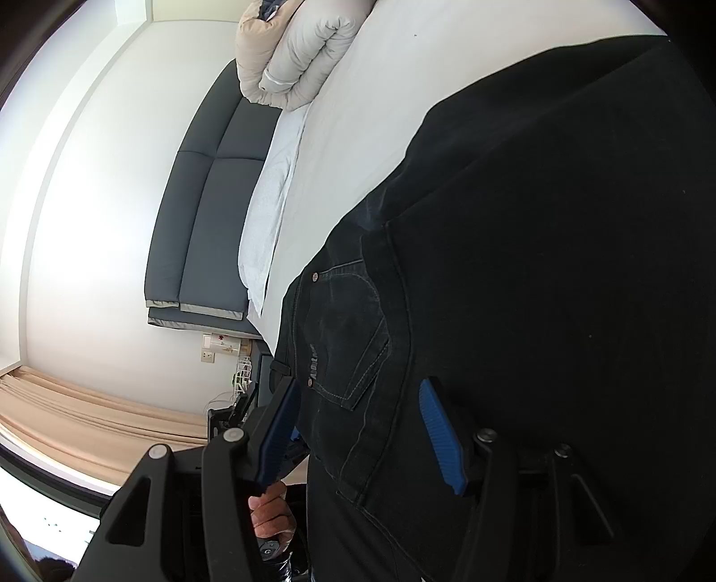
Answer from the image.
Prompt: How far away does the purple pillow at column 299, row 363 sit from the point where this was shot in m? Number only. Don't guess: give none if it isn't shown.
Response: none

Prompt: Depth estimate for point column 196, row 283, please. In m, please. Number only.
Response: 1.24

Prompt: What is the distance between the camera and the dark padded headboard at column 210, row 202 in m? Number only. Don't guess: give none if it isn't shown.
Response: 1.28

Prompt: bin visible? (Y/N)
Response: N

